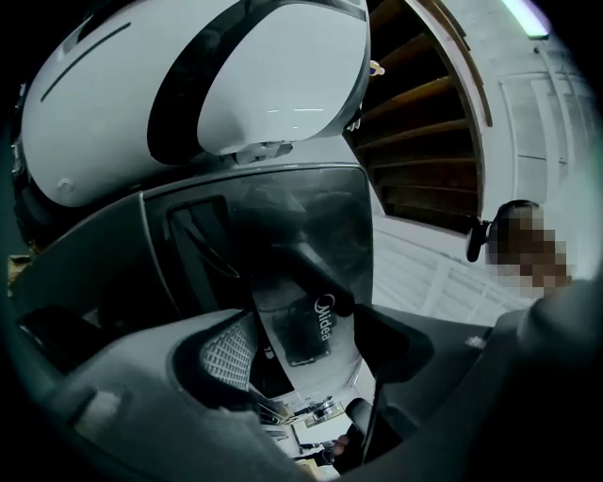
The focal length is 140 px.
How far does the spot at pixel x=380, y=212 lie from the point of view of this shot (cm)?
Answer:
192.7 centimeters, roughly.
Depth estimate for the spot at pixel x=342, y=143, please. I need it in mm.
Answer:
1415 millimeters, roughly.
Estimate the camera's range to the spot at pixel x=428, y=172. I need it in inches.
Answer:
39.1 inches or so.
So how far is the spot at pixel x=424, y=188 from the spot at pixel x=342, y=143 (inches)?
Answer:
The distance is about 40.3 inches.
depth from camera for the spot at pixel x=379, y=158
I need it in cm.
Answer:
Roughly 133.1 centimeters from the viewpoint.
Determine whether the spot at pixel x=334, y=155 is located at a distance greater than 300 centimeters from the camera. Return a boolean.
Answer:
False
